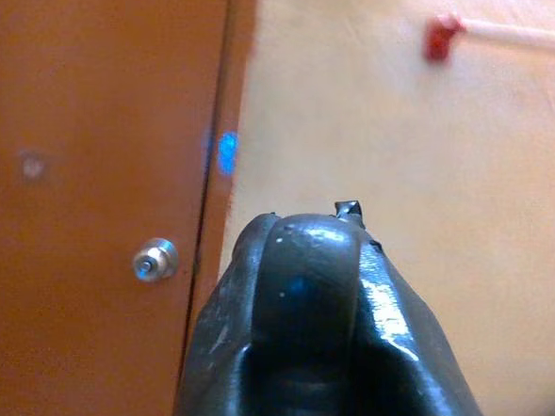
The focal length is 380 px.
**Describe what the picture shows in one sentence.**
A shiny black gripper points toward a pale surface beside a brown door with a silver knob, with a blue patch near the door's edge and a blurry red-ended white pole at the upper right.

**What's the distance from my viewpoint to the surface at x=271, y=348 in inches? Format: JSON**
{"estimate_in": 2.3}

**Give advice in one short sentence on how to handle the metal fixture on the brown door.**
Grasp it firmly around its rim and turn it gently without forcing it.

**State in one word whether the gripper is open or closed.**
Closed

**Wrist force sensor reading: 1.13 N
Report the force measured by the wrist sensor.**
1.13 N

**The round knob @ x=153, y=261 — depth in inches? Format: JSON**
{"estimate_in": 22.5}

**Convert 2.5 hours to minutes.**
150 minutes

